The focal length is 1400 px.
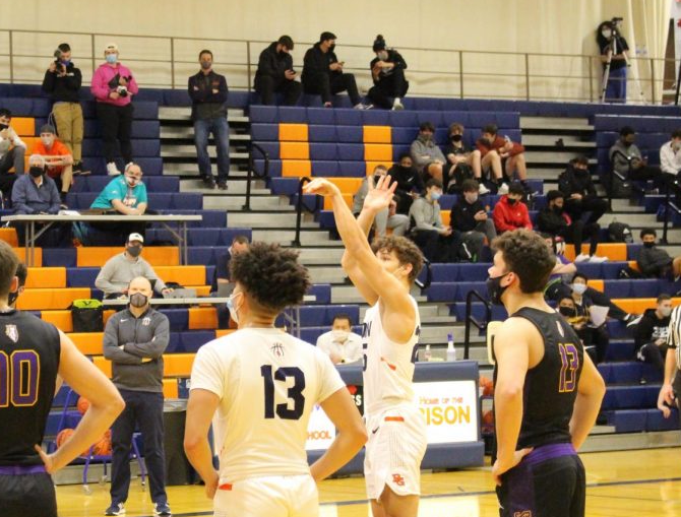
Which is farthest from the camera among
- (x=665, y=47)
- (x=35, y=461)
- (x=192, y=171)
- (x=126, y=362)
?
(x=665, y=47)

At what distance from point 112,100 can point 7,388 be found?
15558 mm

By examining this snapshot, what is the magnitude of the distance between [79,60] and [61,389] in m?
9.10

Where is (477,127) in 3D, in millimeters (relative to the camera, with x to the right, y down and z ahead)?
(2271, -2180, 23383)

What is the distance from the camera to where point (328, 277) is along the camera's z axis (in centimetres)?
1956

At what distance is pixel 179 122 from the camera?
21.8m

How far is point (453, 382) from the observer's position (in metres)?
15.1

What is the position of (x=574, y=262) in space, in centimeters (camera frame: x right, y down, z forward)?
(346, 6, 2084)

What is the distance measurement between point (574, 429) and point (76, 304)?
36.3ft

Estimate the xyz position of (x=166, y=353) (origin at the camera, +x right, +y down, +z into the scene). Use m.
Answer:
(-2.07, 1.13, 16.64)

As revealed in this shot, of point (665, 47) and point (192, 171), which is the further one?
point (665, 47)

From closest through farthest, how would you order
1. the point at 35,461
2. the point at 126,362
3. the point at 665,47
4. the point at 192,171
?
the point at 35,461
the point at 126,362
the point at 192,171
the point at 665,47

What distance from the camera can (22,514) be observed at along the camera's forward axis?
182 inches

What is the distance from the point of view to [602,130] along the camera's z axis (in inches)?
978

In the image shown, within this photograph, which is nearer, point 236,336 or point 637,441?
point 236,336

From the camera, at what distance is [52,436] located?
1475cm

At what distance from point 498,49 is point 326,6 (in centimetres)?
361

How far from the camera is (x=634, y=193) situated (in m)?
24.1

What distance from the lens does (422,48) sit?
25.6 metres

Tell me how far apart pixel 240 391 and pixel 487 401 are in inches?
473

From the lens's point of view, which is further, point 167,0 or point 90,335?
point 167,0

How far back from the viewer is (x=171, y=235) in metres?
19.1

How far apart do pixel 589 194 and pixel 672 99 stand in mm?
7759
